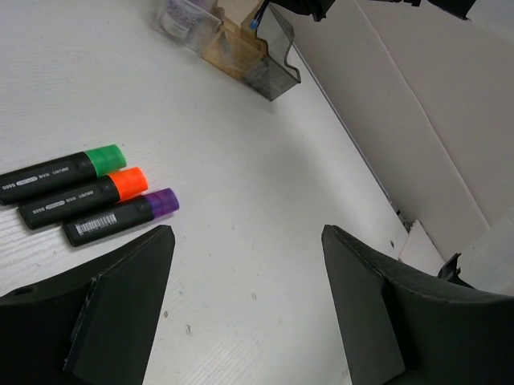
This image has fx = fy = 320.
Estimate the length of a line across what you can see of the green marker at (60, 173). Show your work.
True span ≈ 2.5 cm
Opposite edges: (56, 159), (64, 187)
Apparent span = √((64 - 56)² + (187 - 159)²) = 29 px
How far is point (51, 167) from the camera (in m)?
0.259
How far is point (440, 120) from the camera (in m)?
0.656
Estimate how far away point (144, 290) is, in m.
0.114
